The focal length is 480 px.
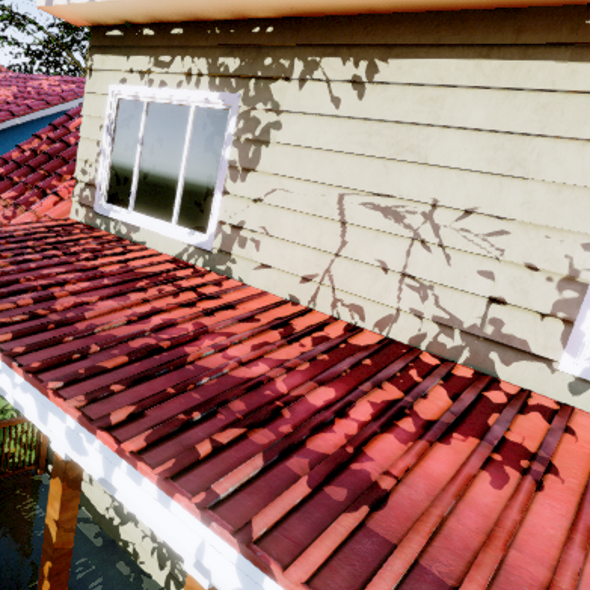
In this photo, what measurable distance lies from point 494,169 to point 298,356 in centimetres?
170

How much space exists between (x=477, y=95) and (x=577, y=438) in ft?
7.01

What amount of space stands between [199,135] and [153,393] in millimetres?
2974

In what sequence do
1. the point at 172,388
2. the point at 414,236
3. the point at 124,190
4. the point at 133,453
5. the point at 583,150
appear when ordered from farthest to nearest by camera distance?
the point at 124,190, the point at 414,236, the point at 583,150, the point at 172,388, the point at 133,453

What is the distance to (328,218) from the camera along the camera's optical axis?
3.83 metres

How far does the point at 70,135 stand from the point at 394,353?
885 cm

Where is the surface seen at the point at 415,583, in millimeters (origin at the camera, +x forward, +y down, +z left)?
(1618, 996, -413)

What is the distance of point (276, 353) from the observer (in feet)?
10.2

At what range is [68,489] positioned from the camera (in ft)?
9.13

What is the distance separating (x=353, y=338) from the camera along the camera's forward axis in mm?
3451

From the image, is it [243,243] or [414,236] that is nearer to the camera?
[414,236]

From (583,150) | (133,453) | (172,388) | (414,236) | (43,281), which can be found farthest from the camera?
(43,281)

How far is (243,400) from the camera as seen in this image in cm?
257

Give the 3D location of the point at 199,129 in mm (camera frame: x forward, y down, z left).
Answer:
(4697, -1571, 918)

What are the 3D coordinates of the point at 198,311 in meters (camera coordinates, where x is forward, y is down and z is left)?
(3.60, 0.13, 0.73)

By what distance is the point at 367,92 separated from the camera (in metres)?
3.62

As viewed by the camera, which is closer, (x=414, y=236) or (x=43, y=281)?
(x=414, y=236)

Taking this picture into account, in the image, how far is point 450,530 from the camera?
6.10 feet

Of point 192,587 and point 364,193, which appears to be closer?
point 192,587

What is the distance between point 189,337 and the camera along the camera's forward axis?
10.4 ft

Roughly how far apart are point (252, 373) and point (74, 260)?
8.25 ft

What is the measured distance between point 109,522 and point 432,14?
6.06 m

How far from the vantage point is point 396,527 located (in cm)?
184
